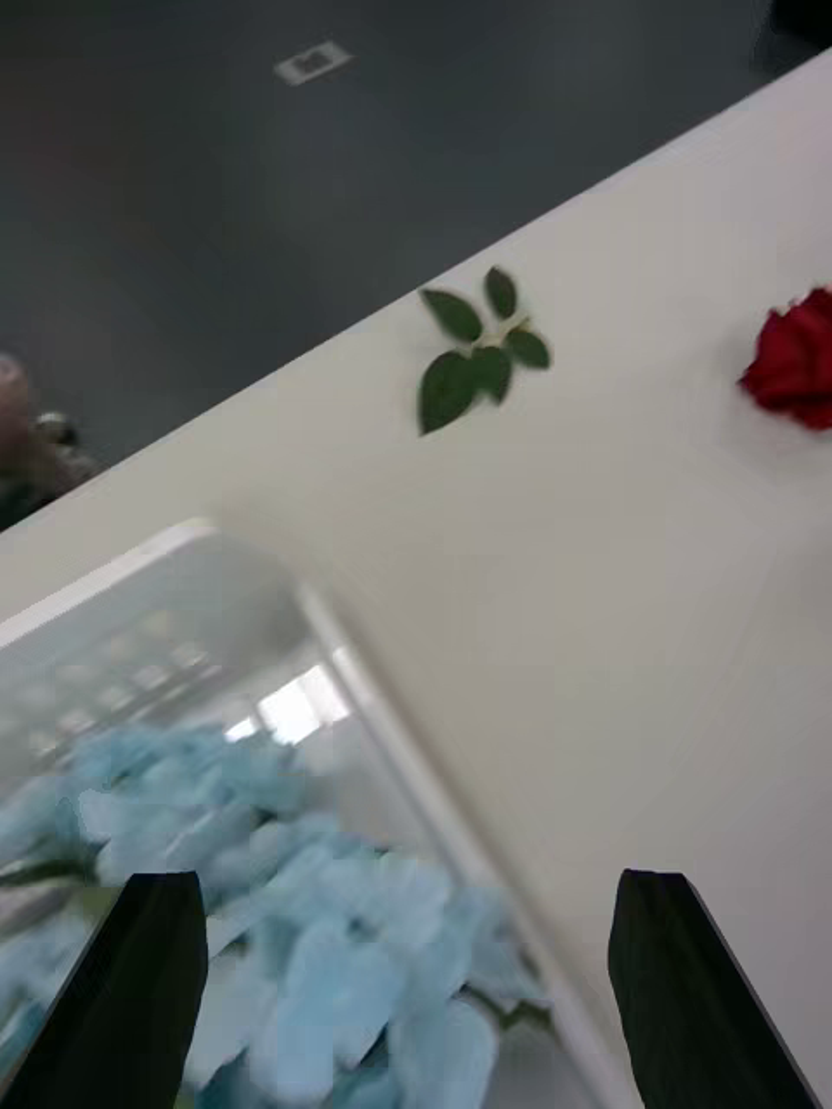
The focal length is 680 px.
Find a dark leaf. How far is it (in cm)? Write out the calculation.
Position in the image: (458, 317)
Edge pixels: (429, 290), (477, 337)
Span in pixels = √((477 − 429)² + (337 − 290)²) = 67 px
Real span ≈ 5.5 cm
Depth = focal length × real span / span in pixels = 680 × 5.5 / 67 = 55.8 cm
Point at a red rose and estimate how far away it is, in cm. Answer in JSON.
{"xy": [793, 364], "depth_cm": 45.9}
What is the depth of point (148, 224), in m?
2.023
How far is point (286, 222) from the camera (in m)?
1.973
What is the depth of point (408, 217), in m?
1.942
